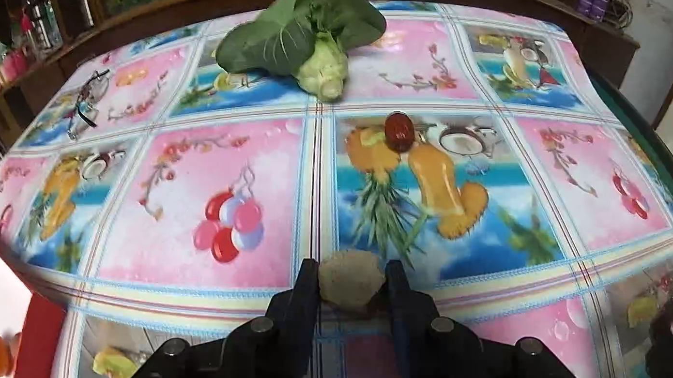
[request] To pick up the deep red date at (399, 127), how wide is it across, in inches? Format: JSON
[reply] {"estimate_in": 0.8}
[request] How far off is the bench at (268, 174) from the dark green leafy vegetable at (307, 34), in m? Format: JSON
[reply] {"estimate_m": 0.105}
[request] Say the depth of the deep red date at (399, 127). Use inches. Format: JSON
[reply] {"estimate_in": 6.8}
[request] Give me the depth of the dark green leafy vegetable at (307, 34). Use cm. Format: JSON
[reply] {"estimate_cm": 18.7}
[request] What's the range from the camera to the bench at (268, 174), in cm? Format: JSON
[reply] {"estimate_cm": 16.5}
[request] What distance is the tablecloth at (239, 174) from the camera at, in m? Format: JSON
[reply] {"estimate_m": 0.166}
